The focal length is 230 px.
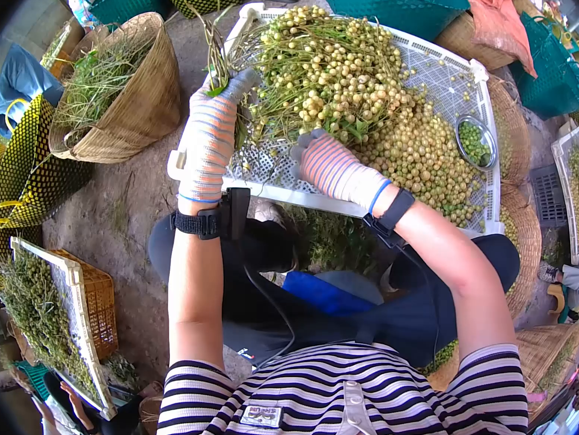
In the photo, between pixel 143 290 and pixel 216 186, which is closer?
pixel 216 186

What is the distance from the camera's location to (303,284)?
54.6cm

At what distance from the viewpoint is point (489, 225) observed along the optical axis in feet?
1.452

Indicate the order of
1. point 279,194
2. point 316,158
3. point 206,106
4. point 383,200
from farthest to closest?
1. point 279,194
2. point 316,158
3. point 383,200
4. point 206,106

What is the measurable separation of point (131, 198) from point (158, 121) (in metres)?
0.374

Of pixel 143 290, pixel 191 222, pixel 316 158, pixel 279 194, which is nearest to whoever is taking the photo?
pixel 191 222

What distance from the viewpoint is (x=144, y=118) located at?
58.0cm

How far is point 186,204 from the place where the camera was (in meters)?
0.233

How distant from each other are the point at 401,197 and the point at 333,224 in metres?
0.435

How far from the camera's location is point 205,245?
25.8cm

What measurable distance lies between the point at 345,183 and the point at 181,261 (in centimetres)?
24.9

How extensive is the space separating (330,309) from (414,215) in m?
0.342

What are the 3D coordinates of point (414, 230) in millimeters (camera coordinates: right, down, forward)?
(168, 18, 276)

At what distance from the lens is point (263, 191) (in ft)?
1.426

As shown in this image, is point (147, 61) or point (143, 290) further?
point (143, 290)

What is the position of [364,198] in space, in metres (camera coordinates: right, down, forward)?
(0.111, -0.027, 0.326)

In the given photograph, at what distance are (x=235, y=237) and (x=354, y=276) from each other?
37.9cm

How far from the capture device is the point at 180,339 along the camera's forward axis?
0.770 ft

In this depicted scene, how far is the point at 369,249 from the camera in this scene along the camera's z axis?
0.727 metres

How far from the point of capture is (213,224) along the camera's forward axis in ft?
0.810

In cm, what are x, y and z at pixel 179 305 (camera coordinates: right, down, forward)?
(-13.8, 10.9, 24.8)

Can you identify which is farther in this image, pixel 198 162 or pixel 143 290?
pixel 143 290

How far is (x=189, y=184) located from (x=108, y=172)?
100.1 cm
